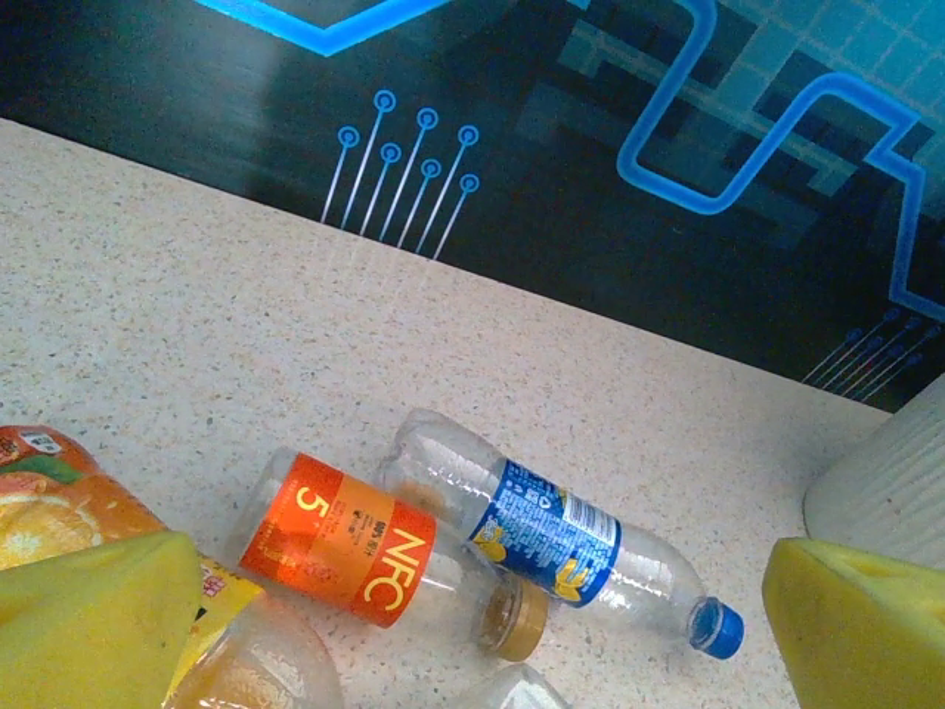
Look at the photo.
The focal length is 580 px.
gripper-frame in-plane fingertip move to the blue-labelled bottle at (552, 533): 3.9 cm right, 15.6 cm down
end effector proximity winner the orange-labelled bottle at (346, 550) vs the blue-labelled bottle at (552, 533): orange-labelled bottle
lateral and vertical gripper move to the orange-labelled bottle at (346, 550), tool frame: 5.9 cm left, 12.0 cm down
